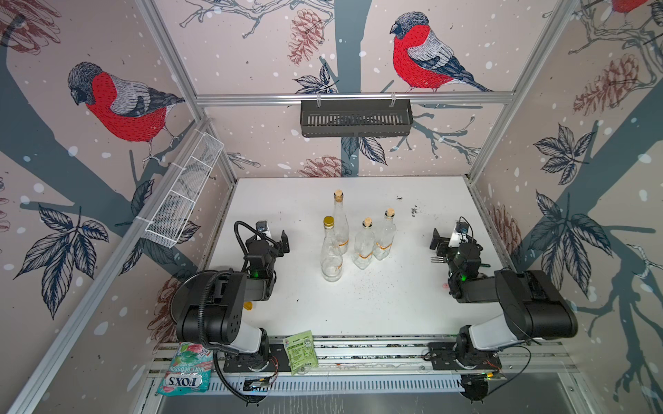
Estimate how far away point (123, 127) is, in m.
0.670
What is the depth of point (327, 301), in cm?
86.5
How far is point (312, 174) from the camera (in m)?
1.263
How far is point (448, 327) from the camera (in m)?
0.813
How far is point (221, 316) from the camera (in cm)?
44.7
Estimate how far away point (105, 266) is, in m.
0.560
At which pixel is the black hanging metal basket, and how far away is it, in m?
(319, 118), 0.952 m
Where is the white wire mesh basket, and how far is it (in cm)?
(164, 230), 72.8 cm
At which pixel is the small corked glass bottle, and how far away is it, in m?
(363, 255), 0.850 m
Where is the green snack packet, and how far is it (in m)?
(300, 351), 0.748 m
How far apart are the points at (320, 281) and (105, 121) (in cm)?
76.1
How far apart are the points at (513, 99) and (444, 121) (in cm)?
24.2
